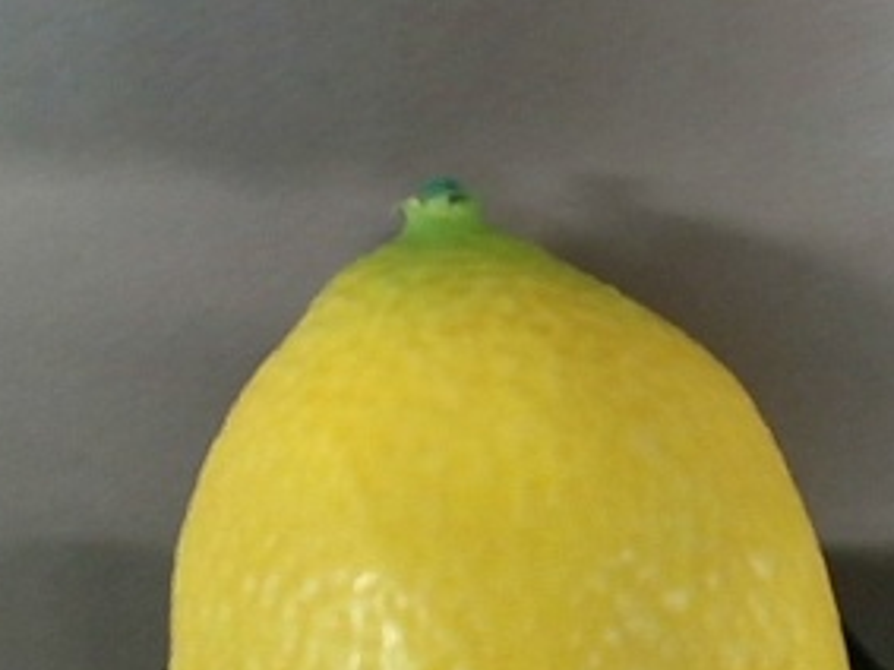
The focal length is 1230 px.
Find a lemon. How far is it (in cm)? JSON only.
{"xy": [507, 665], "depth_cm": 10.6}
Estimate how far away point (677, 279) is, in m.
0.149
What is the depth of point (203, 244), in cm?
15.1
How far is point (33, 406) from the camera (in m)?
0.157
